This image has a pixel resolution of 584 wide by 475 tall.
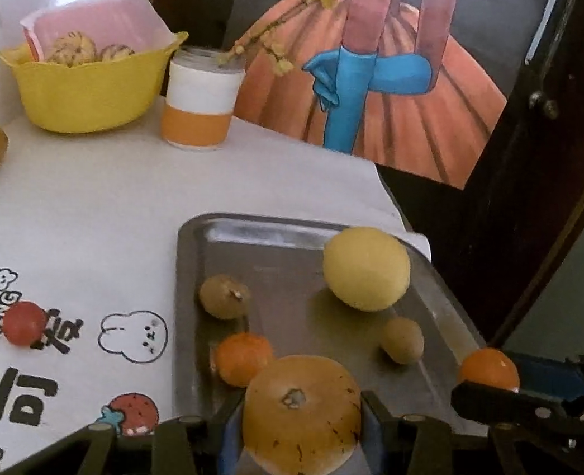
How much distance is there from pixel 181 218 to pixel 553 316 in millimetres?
753

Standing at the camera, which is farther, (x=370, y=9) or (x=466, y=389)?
(x=370, y=9)

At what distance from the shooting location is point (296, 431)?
0.122 metres

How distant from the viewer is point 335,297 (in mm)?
289

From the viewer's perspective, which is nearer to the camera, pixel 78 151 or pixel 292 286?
pixel 292 286

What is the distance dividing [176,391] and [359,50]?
725mm

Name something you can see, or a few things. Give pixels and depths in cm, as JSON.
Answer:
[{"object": "yellow bowl", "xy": [85, 86], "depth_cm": 35.3}, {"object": "orange-white cup", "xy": [198, 106], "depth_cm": 41.8}, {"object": "yellow lemon", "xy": [365, 268], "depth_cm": 25.8}, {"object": "large brownish-orange fruit", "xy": [301, 415], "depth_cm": 12.4}, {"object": "red cherry tomato", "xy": [23, 323], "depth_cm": 17.5}, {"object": "metal tray", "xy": [281, 243], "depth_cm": 32.7}]

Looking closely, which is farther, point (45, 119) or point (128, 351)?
point (45, 119)

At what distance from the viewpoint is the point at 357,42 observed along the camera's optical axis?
72.4cm

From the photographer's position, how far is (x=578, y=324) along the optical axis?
64.4 centimetres

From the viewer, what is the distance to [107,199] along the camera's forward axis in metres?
0.322

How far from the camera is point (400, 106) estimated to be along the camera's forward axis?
798 mm

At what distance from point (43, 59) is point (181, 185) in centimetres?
20.2

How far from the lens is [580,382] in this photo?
0.154 meters

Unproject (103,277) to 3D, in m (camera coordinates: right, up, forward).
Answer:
(-0.121, -0.023, 0.245)

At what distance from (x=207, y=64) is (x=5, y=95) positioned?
252 millimetres

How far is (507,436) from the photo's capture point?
0.270 ft

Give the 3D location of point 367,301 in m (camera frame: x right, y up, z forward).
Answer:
(0.049, -0.041, 0.263)
